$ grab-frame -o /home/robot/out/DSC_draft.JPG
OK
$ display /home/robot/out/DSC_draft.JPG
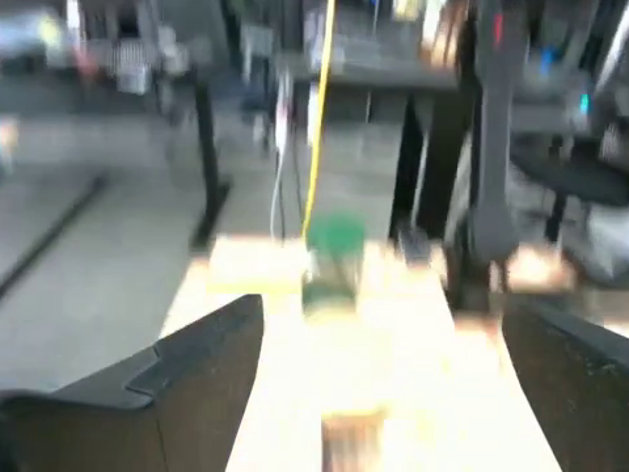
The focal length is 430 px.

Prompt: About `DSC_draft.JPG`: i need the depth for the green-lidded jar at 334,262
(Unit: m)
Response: 0.30 meters

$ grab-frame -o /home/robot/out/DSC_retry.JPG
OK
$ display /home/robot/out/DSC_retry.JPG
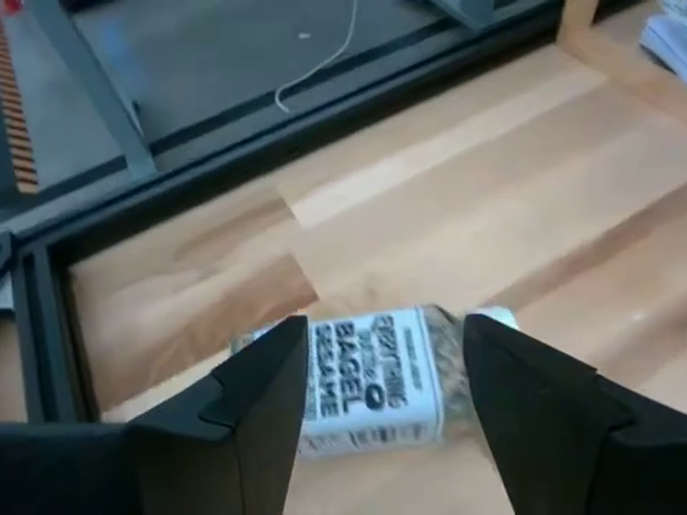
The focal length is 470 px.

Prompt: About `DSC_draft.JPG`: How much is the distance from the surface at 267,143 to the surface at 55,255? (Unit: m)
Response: 1.59 meters

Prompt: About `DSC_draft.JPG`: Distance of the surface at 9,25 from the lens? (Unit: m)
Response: 1.91 meters

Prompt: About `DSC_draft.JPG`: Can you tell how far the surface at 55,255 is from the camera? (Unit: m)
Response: 1.88 meters

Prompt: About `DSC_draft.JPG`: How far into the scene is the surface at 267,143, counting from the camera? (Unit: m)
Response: 3.05 meters

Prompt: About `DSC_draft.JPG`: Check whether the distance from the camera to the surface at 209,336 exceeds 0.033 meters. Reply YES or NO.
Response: YES

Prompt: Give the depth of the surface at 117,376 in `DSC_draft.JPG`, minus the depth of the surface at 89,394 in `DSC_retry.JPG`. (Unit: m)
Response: -0.16 meters

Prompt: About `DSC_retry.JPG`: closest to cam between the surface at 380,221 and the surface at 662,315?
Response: The surface at 662,315

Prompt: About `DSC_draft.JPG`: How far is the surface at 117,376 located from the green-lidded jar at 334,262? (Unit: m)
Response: 0.24 meters

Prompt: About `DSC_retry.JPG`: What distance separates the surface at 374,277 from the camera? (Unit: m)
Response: 0.25 meters

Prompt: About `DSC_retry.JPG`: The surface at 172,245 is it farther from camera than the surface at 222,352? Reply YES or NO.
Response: YES

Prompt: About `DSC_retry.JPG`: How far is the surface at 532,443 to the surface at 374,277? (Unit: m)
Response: 0.17 meters

